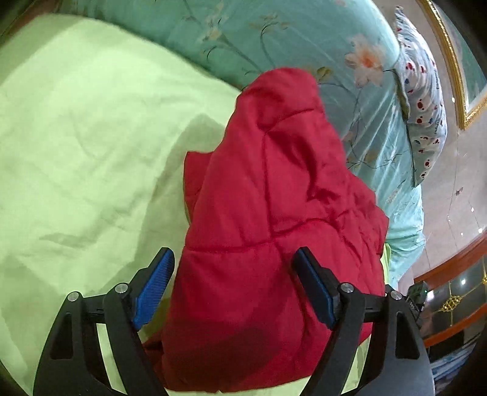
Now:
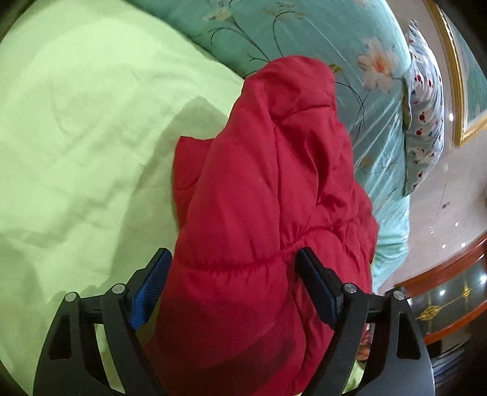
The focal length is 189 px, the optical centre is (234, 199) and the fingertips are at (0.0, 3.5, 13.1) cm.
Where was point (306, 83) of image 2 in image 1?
[289, 92]
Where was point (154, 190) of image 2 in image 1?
[169, 198]
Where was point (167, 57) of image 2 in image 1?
[169, 81]
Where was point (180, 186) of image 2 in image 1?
[190, 193]
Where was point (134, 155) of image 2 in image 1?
[149, 170]
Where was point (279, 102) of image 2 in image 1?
[267, 112]
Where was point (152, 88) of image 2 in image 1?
[159, 112]
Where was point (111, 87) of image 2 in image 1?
[123, 114]
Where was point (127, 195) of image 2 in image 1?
[146, 203]
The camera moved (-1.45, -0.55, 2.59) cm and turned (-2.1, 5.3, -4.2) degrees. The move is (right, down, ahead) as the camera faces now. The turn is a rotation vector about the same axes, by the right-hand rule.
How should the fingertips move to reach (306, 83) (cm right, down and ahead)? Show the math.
Match in image 1: (289, 92)
Lens distortion: too large to triangulate
Estimated depth ≈ 11.3 cm
Right of the camera ≈ 5.3 cm
Down from the camera ≈ -8.6 cm
Offset = (right, down, depth) - fingertips = (5.3, -8.6, 11.3) - (0.0, 3.5, 13.1) = (5.3, -12.1, -1.8) cm
Is that point where the fingertips would close? no
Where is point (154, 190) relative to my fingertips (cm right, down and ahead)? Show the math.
Match in image 1: (169, 198)
Lens distortion: small
Corrected for the turn = (169, 198) rotated by (2.1, -5.3, 4.2) degrees = (149, 185)
Disparity in x = 149 - 154 = -5 px, too small to triangulate
Estimated depth ≈ 13.7 cm
Right of the camera ≈ -6.2 cm
Down from the camera ≈ -0.7 cm
Offset = (right, down, depth) - fingertips = (-6.2, -0.7, 13.7) - (0.0, 3.5, 13.1) = (-6.2, -4.2, 0.6) cm
Is that point where the fingertips would close? no
